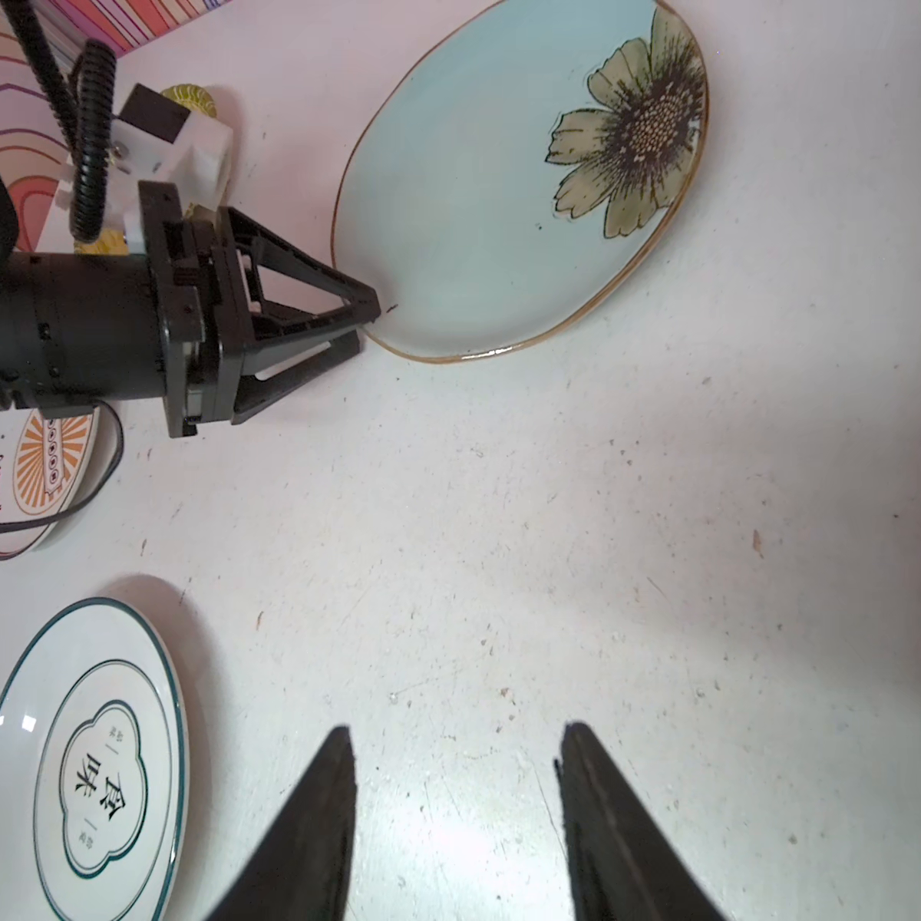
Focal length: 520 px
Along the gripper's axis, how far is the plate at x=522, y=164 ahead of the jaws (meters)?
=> around 0.256 m
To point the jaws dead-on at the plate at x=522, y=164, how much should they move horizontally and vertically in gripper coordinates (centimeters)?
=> right: 3.0 cm, then up: 9.7 cm
